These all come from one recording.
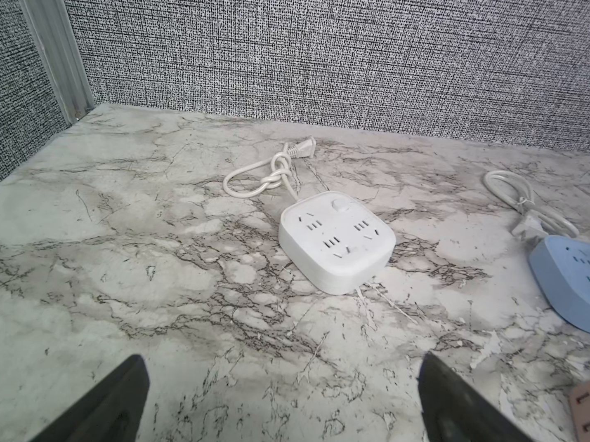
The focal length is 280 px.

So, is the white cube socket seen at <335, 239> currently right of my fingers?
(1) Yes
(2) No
(1) Yes
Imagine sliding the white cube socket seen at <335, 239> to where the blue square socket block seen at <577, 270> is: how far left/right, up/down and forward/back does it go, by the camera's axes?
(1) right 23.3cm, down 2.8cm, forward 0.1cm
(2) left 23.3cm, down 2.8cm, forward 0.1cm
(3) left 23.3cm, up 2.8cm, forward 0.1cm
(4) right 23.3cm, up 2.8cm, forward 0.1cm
(1) right 23.3cm, down 2.8cm, forward 0.1cm
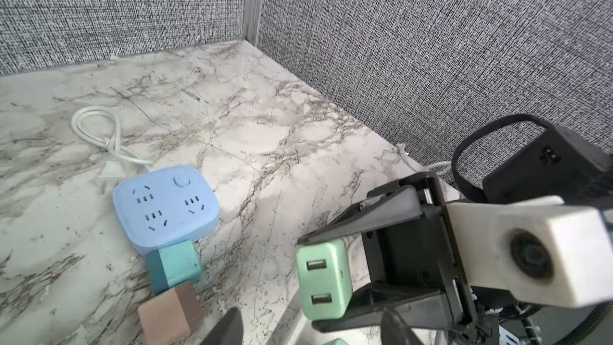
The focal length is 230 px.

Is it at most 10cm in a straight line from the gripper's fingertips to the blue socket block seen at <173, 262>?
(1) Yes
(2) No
(2) No
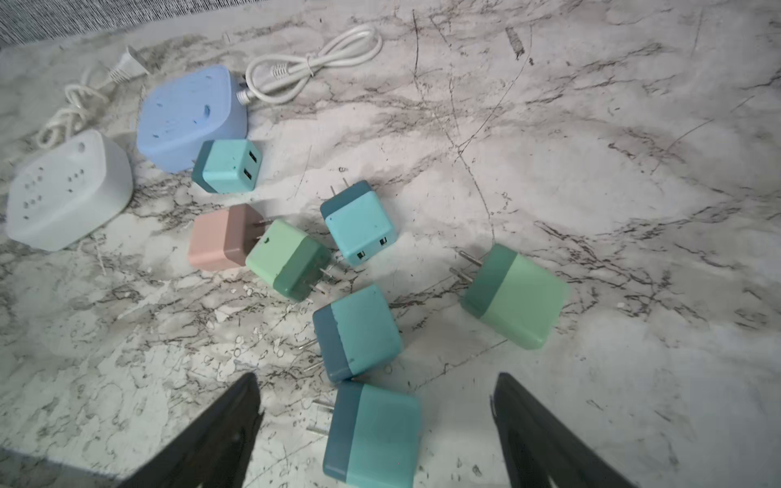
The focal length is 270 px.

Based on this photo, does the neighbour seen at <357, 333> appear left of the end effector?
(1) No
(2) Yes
(2) Yes
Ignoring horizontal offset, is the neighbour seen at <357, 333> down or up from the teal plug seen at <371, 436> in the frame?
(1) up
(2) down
(1) up
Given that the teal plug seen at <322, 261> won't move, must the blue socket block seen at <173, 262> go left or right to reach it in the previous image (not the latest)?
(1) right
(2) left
(1) right
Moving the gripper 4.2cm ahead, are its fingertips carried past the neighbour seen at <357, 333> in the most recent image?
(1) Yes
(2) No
(2) No
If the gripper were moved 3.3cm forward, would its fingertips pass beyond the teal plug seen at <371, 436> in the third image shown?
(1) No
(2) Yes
(2) Yes
